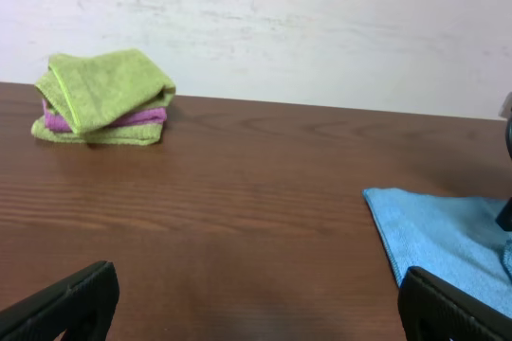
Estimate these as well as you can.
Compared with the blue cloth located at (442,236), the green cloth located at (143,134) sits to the left in the photo.
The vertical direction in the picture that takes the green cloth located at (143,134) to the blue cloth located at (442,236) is down.
